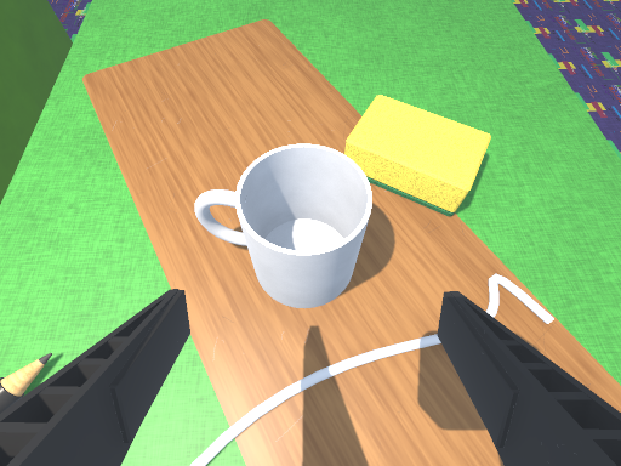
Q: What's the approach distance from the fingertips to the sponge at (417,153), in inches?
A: Something like 7.6 in.
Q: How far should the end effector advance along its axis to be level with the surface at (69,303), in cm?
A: 12.4 cm ahead.
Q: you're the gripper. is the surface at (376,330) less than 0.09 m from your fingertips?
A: no
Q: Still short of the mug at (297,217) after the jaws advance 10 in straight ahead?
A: no
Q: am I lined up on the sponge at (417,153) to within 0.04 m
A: no
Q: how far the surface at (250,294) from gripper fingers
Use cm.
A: 15.9 cm from the fingertips.
